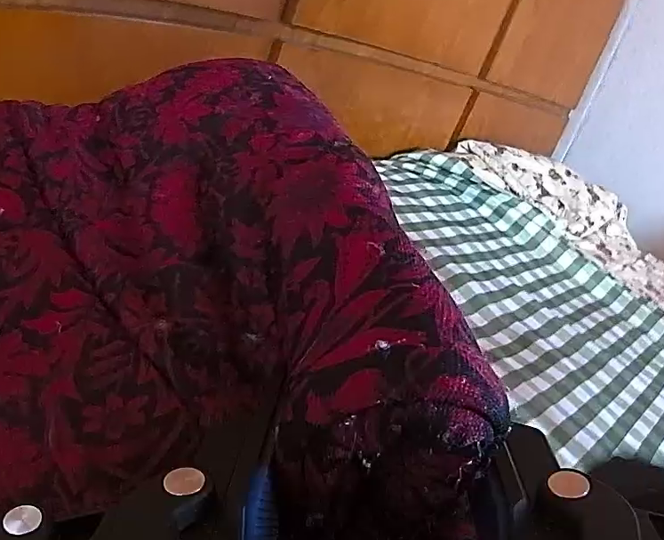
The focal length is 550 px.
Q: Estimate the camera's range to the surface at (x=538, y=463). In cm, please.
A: 8 centimeters
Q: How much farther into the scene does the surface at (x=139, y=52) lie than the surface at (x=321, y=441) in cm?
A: 37 centimeters
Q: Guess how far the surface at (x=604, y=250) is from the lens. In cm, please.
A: 74 centimeters
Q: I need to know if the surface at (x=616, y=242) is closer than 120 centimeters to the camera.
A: yes
